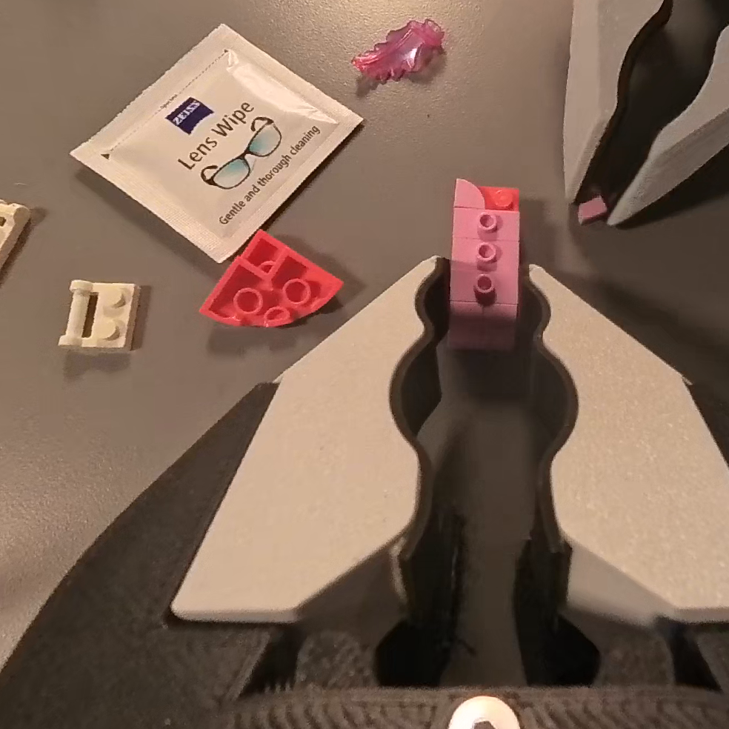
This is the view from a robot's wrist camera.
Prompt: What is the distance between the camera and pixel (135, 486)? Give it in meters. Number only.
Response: 0.150

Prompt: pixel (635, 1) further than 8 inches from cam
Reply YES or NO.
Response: NO

